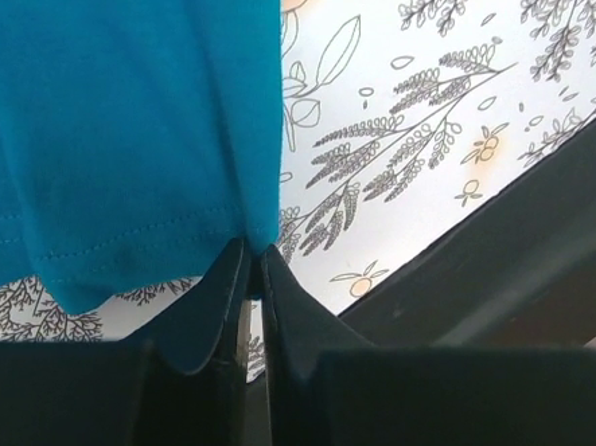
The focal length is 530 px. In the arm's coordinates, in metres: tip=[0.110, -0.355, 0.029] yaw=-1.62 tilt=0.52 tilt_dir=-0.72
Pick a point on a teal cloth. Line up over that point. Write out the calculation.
Teal cloth: pixel (59, 105)
Going straight down, the gripper lands at: (252, 253)
Error right in the image ≈ -0.043 m
Error up in the image ≈ 0.046 m
Image right, in the arm's axes = (cos(yaw), sin(yaw)) = (cos(-1.62), sin(-1.62)) = (-0.049, -0.999)
Image up, in the arm's axes = (-sin(yaw), cos(yaw)) = (0.999, -0.049)
Move = error right * image right + error up * image up = -0.043 * (-0.049, -0.999) + 0.046 * (0.999, -0.049) = (0.048, 0.041) m
Goal = tip + move = (0.110, -0.355) + (0.048, 0.041) = (0.158, -0.314) m
Length of the move = sqrt(0.048^2 + 0.041^2) = 0.063 m
Lined up already (within 0.02 m)? 0.063 >= 0.02, so no
